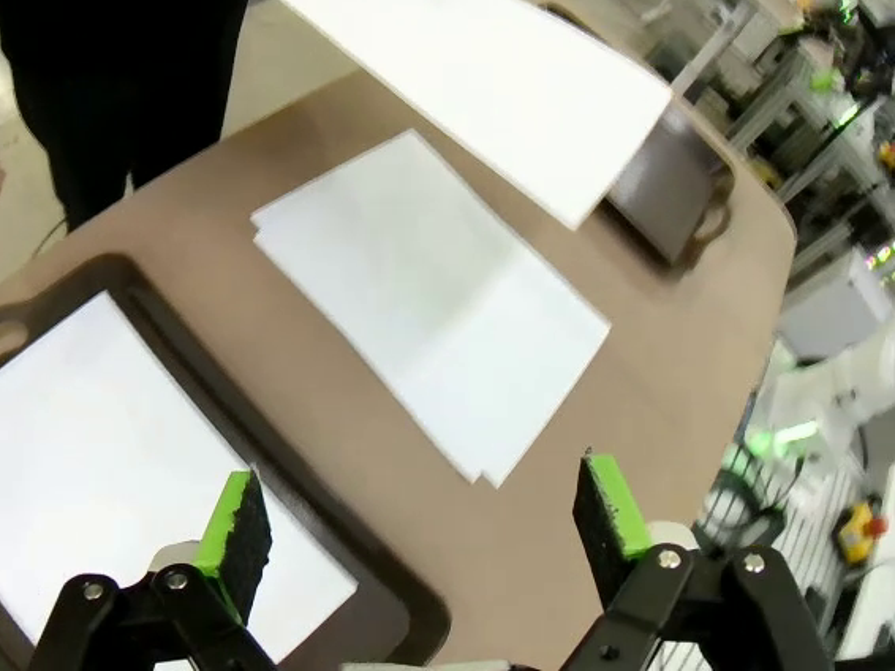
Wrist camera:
The actual length of the white sheet at [475, 331] is close to 31.1 centimeters.
The segment joining the white sheet at [475, 331] and the paper at [544, 105] has a length of 22.3 centimeters.
Between the paper at [544, 105] and the white sheet at [475, 331], the more distant from the lens is the white sheet.
